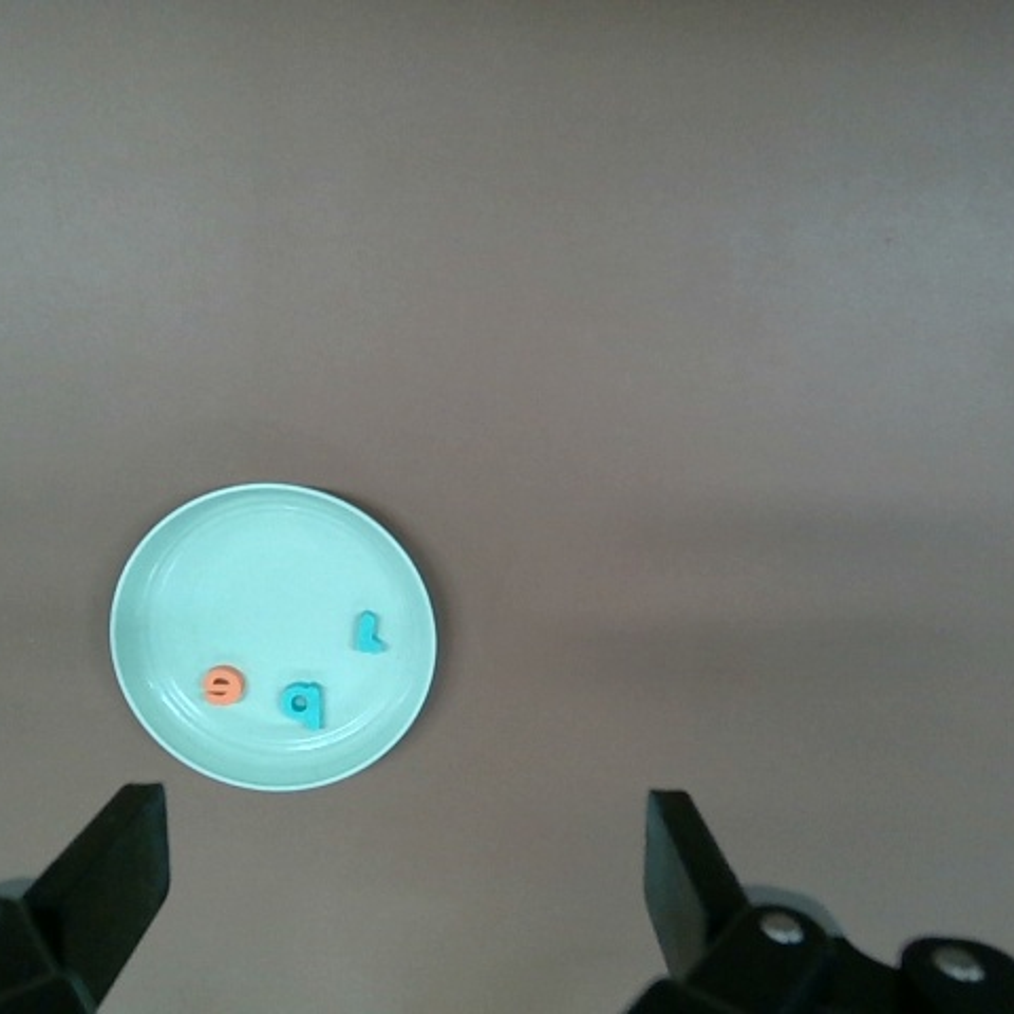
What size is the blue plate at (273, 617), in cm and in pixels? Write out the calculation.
Real span ≈ 20.0 cm
Edge pixels: (110, 636), (436, 636)
Span in pixels = 436 - 110 = 326 px
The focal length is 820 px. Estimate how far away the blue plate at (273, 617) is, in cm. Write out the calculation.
Distance from the camera = focal length · real span / span in pixels = 820 · 20.0 / 326 = 50.3 cm
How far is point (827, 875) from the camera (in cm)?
56.6
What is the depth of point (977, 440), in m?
0.51
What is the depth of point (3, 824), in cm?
55.1
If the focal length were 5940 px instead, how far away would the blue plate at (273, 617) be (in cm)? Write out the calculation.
Distance from the camera = focal length · real span / span in pixels = 5940 · 20.0 / 326 = 364.4 cm
